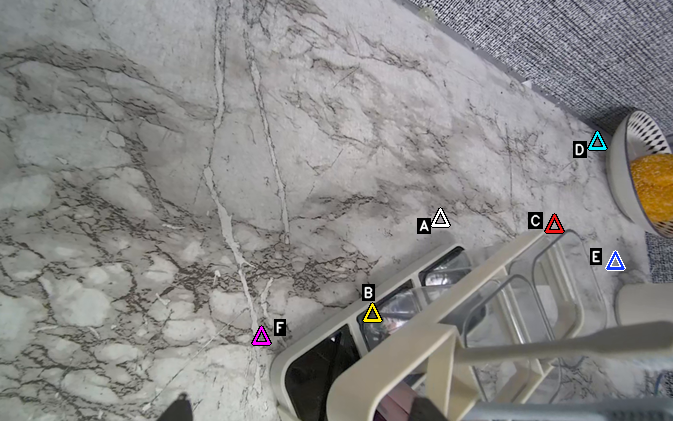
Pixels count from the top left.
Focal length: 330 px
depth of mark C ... 19 inches
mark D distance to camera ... 23 inches
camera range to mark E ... 22 inches
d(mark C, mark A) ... 8 inches
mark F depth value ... 9 inches
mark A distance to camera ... 14 inches
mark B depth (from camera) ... 10 inches
